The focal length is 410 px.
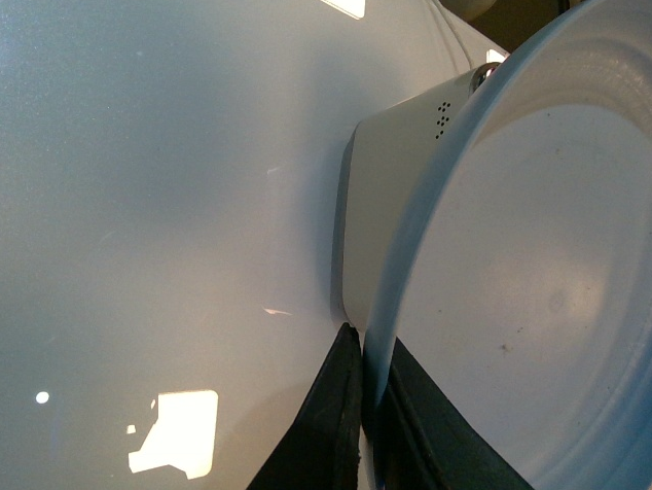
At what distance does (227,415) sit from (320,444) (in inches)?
13.62

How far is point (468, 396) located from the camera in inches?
5.37

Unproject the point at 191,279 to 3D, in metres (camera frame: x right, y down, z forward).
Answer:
(-0.120, 0.031, 0.367)

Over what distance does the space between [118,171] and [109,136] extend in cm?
2.9

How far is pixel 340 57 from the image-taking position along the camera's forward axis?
482 mm

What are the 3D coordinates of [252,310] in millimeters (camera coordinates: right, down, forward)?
(-71, 63, 397)

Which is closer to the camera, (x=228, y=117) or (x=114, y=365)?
(x=114, y=365)

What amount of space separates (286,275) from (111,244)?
0.164m

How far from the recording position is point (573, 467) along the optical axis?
172 millimetres

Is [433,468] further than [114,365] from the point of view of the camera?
No

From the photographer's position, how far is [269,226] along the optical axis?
0.414 meters

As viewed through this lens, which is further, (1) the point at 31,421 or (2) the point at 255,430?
(2) the point at 255,430

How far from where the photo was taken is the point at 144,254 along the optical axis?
345 mm

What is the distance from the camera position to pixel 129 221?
13.39 inches

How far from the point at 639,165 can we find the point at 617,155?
0.015 metres

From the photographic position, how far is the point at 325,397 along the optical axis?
0.074 m

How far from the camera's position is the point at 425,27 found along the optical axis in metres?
0.572

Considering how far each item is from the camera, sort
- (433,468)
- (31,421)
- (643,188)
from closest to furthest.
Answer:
(433,468)
(643,188)
(31,421)

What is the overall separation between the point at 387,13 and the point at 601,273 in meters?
0.481

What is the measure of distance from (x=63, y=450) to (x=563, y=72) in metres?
0.378

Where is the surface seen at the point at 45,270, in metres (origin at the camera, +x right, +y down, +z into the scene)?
(-0.209, 0.019, 0.303)

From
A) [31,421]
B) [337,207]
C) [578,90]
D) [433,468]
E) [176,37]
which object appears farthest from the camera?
[337,207]

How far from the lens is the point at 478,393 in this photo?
139 millimetres
